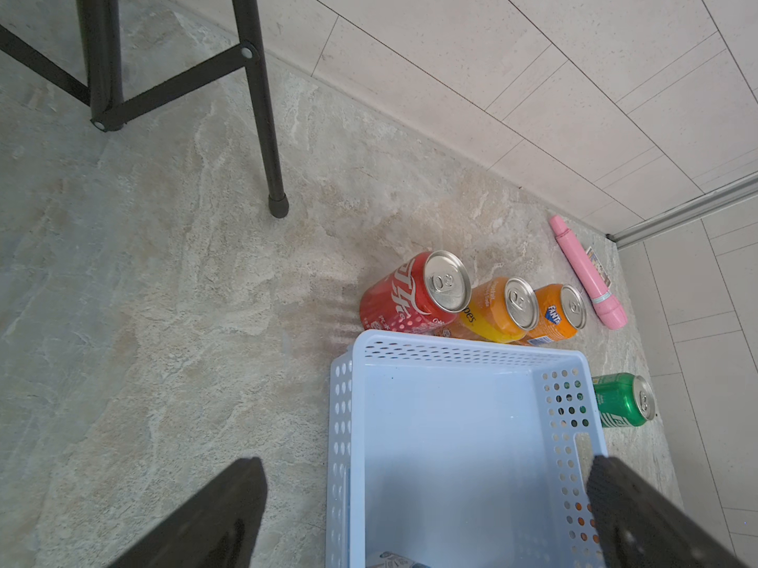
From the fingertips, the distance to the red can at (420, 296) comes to 7.8 inches.
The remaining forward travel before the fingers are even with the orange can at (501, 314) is 8.8 inches.
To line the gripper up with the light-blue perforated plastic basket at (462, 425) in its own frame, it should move 1.5 inches right and 9.5 inches down.
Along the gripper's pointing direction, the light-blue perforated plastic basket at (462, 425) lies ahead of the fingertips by 8.6 inches.
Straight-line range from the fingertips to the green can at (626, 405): 17.2 inches.
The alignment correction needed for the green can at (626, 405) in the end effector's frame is 9.8 inches right and 9.9 inches down.
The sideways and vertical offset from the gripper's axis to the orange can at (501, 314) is 2.8 inches right and 4.0 inches down.
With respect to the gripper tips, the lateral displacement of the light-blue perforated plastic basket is 1.5 inches right.
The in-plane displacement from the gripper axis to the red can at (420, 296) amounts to 0.3 inches left and 2.4 inches down.
